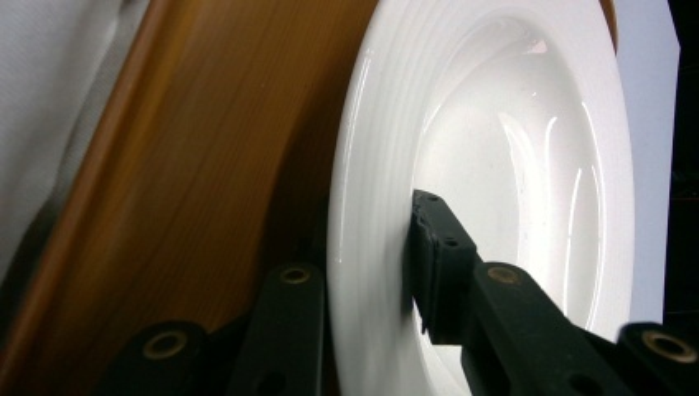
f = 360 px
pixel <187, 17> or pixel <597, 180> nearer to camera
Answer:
pixel <187, 17>
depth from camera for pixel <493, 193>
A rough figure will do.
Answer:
167 mm
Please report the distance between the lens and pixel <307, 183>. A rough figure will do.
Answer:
97 mm
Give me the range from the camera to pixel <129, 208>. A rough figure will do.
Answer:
82 mm
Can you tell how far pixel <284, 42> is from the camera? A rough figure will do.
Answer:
107 mm
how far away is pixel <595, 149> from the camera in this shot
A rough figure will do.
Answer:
177 mm
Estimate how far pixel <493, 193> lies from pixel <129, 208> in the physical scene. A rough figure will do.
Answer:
145 mm
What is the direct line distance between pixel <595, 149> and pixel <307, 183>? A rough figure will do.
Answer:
157 mm
